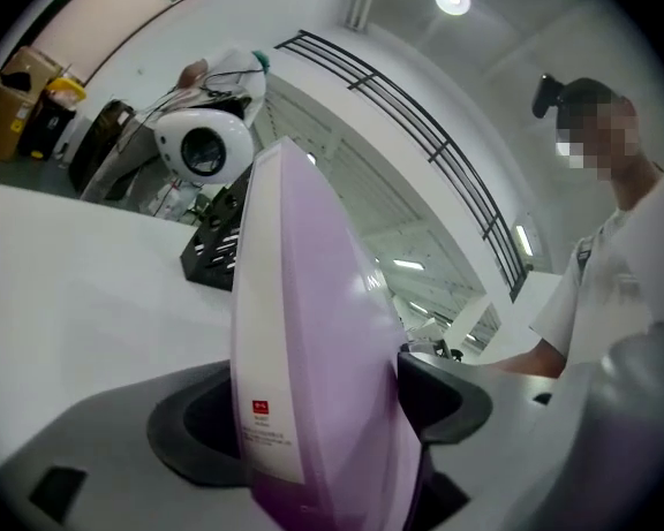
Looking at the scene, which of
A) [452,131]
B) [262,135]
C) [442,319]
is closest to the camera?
[452,131]

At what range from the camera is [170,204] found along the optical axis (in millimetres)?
1753

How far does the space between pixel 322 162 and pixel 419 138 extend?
2.072 m

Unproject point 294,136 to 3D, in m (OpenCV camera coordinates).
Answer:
(-0.797, -2.824, 3.255)

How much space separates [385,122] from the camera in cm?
185.9

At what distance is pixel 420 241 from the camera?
3.262m

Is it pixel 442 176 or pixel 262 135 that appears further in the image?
pixel 262 135

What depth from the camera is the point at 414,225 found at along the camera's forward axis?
2.913m

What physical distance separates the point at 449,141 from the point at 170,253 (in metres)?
3.248

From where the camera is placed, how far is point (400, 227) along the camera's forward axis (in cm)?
332.6

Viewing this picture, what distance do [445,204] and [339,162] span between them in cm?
204.9

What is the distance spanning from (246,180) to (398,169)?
86.24 inches

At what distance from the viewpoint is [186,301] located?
0.778 feet

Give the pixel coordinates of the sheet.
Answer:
[309, 356]

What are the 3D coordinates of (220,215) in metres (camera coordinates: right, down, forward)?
(-0.212, -0.097, 0.293)

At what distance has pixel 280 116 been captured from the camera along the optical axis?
113.24 inches

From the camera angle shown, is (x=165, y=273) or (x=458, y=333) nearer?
(x=165, y=273)

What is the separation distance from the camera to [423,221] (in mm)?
2662
